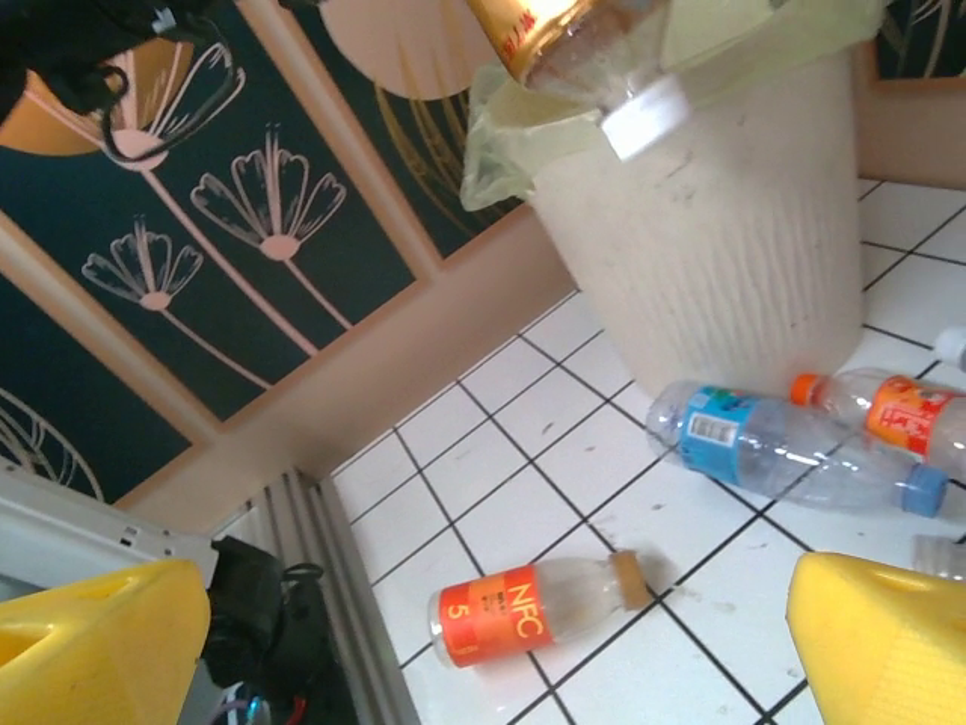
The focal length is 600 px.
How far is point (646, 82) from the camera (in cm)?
21.0
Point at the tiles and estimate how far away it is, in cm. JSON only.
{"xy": [500, 499], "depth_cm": 58.0}
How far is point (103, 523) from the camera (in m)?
0.410
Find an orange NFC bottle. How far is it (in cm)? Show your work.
Location: (526, 612)
Edges: (430, 635), (644, 576)
Size in the image = sqrt((644 - 430)^2 + (635 - 576)^2) = 222 px
Actual size ≈ 15.8 cm
Distance from the camera = focal length * actual size / size in the image = 600 * 15.8 / 222 = 42.7 cm
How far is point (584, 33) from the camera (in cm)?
19.6
